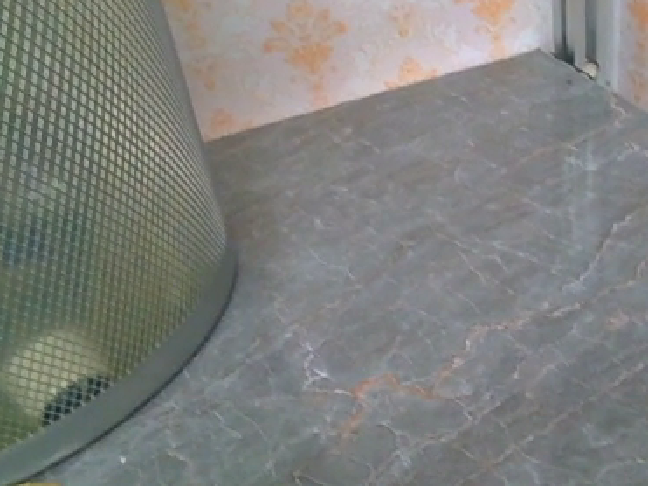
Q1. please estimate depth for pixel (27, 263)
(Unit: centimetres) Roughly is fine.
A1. 21 centimetres

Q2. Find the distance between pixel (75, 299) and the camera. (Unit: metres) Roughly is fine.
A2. 0.23 metres

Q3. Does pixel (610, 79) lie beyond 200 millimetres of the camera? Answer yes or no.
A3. yes

